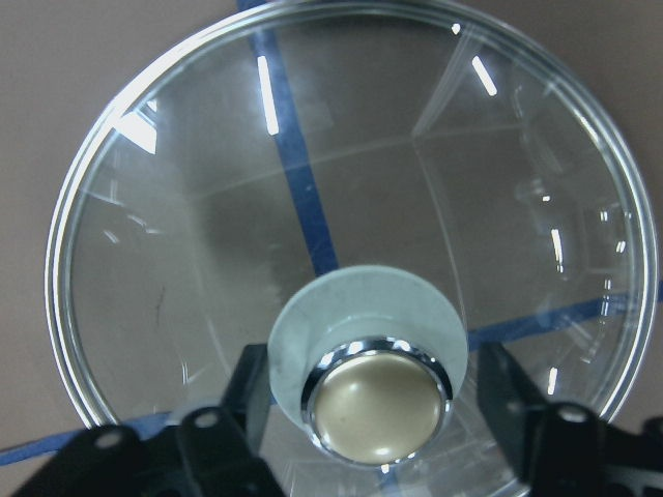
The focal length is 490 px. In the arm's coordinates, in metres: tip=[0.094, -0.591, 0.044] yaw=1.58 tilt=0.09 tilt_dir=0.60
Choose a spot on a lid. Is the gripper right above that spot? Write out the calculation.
Lid: pixel (309, 139)
Spot straight below the gripper: (374, 364)
Gap right in the image ≈ -0.020 m
Gap up in the image ≈ 0.070 m
Image right, in the arm's axes = (cos(yaw), sin(yaw)) = (cos(1.58), sin(1.58)) = (-0.009, 1.000)
Image up, in the arm's axes = (-sin(yaw), cos(yaw)) = (-1.000, -0.009)
Move = gap right · image right + gap up · image up = -0.020 · (-0.009, 1.000) + 0.070 · (-1.000, -0.009) = (-0.070, -0.021) m
Goal = tip + move = (0.094, -0.591) + (-0.070, -0.021) = (0.024, -0.612) m
Distance to move = √((-0.070)² + (-0.021)²) = 0.073 m
Lined up (within 0.02 m)? 0.073 ≥ 0.02, so no
